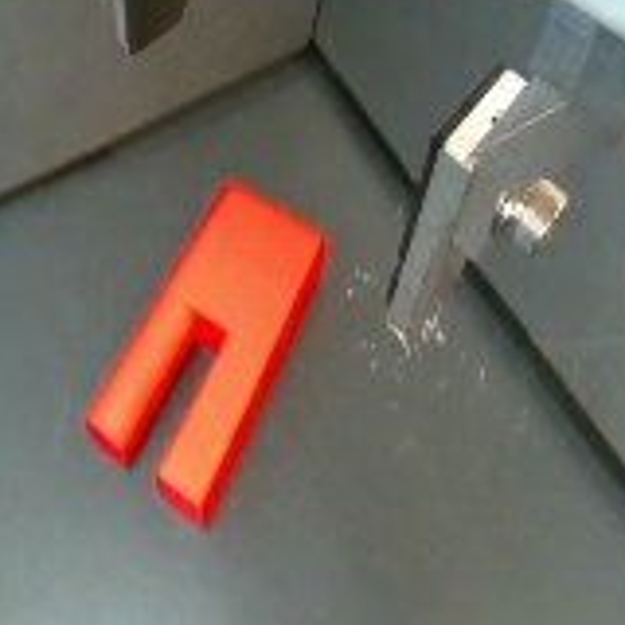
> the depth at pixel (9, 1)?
0.251 meters
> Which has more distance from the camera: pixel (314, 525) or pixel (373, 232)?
pixel (373, 232)
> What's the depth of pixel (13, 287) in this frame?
0.253 meters
